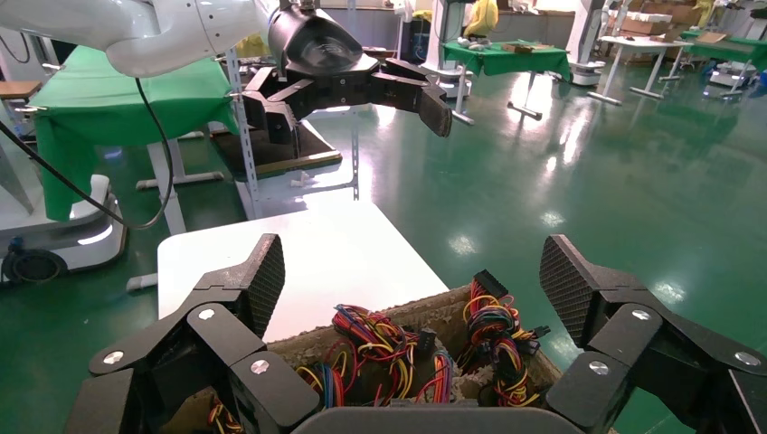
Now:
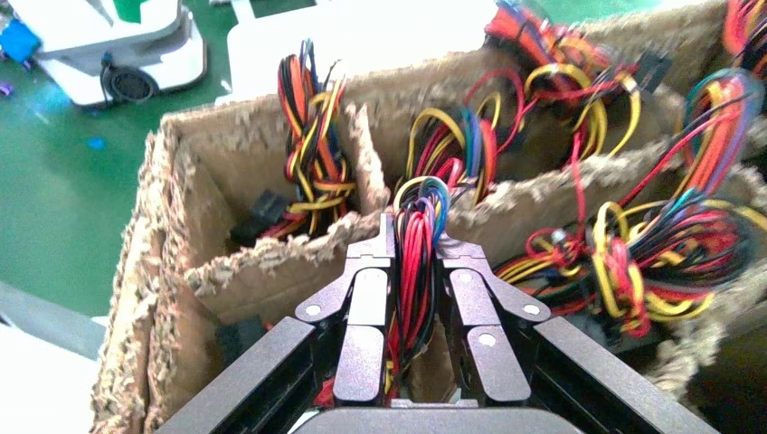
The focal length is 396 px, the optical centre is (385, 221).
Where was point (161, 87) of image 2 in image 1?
[70, 268]
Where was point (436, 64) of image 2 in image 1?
[308, 336]
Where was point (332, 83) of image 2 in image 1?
hidden
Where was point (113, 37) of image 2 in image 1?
[28, 224]
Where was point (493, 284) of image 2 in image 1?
out of view
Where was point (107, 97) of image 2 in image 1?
[4, 279]
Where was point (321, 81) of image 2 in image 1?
hidden
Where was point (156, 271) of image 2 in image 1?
out of view
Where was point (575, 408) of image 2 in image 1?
on the gripper
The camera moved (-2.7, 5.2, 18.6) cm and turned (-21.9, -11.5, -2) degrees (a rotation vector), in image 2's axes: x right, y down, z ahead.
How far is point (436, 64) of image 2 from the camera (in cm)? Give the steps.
Same point in image 1: (308, 336)
Lens distortion: small
Without the rotation = (308, 336) rotated by (21.9, 11.5, 2) degrees = (389, 179)
Parallax in y = 179 − 64 = 115 px
Pixels from centre = 179 − 221 = -42 px
Depth = (focal length × move down − pixels from centre × move ahead) ÷ parallax = (396 × 5.2 − (-42) × 18.6) ÷ 115 = (2059.2 − (-781.2)) ÷ 115 = 2840.4 ÷ 115 = 24.7 cm
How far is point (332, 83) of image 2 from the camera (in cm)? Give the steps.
Same point in image 1: hidden, so can't triangulate
Depth ≈ 21.6 cm
